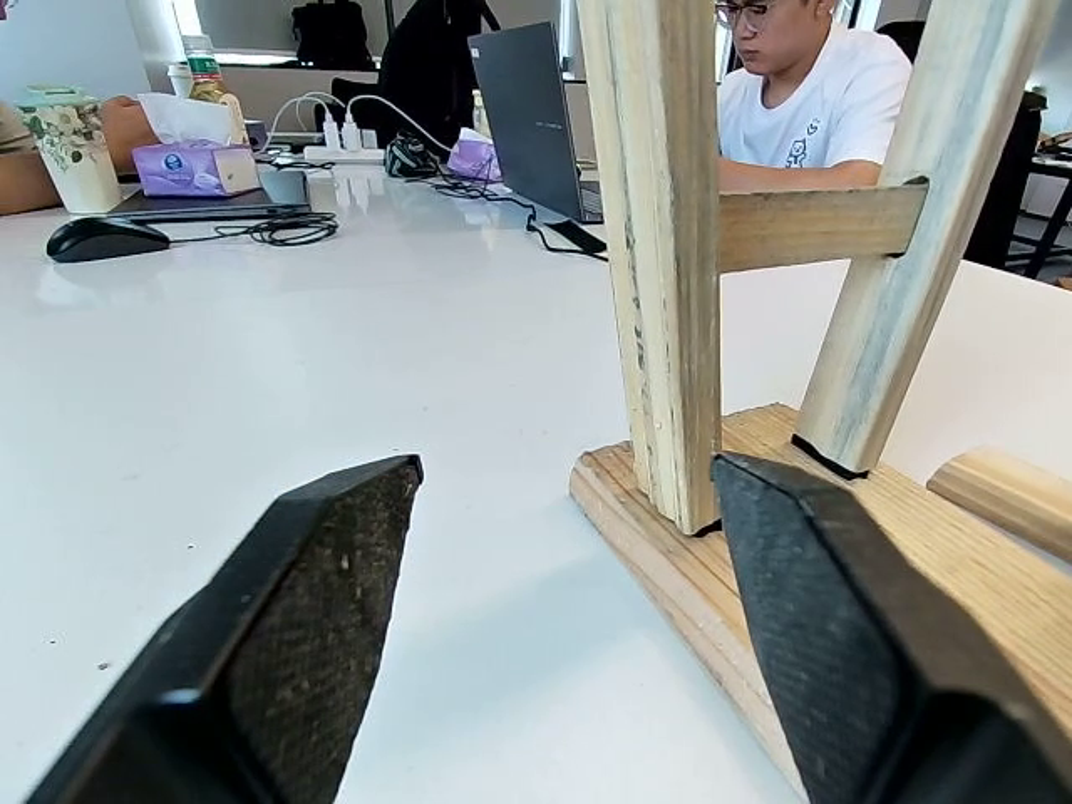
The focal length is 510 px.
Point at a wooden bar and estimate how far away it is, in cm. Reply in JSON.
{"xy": [649, 51], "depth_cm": 11.8}
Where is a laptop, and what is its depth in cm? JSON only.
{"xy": [280, 200], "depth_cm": 73.4}
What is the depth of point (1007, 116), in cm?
16.3
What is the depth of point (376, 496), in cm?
8.1
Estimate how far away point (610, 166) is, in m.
0.145
